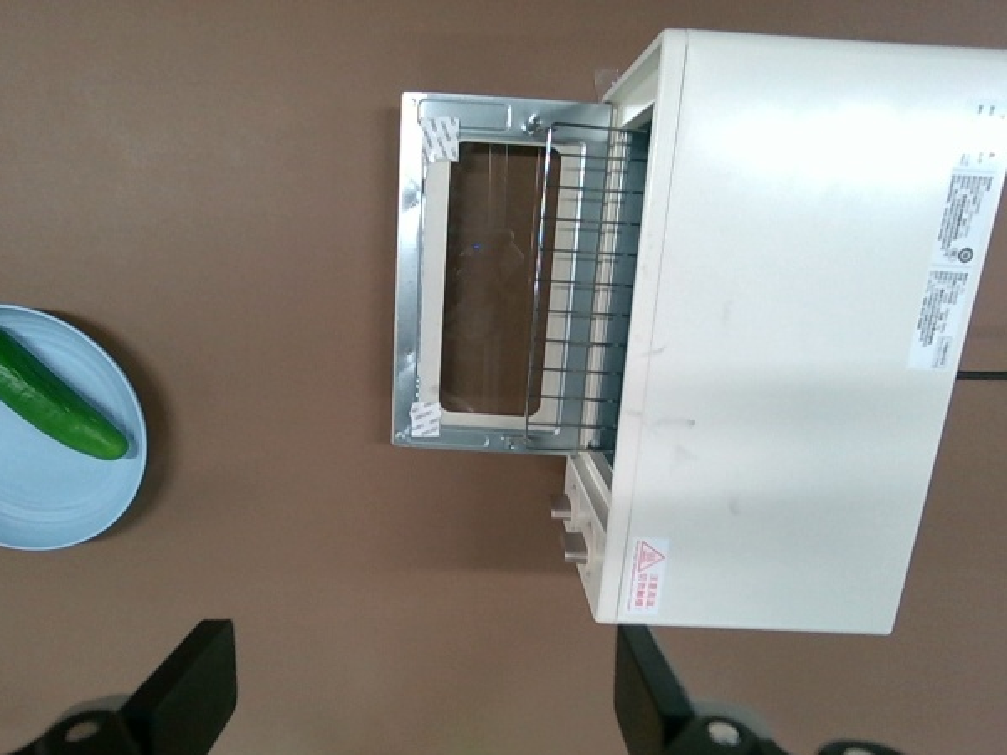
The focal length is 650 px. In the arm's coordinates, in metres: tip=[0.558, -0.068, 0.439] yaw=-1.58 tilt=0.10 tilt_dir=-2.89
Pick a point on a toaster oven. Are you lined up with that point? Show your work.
Toaster oven: at (790, 320)
Where the gripper would land: (456, 351)
Gap right in the picture: about 0.198 m
Gap up in the picture: about 0.046 m
Picture right, in the arm's axes = (cos(yaw), sin(yaw)) = (cos(-1.58), sin(-1.58)) = (-0.009, -1.000)
Picture up, in the arm's axes = (-sin(yaw), cos(yaw)) = (1.000, -0.009)
Move = gap right * picture right + gap up * picture up = 0.198 * (-0.009, -1.000) + 0.046 * (1.000, -0.009) = (0.044, -0.198) m
New position = tip + move = (0.558, -0.068) + (0.044, -0.198) = (0.602, -0.266) m
Distance to move = sqrt(0.044^2 + (-0.198)^2) = 0.203 m
Lined up (within 0.02 m)? 0.203 >= 0.02, so no
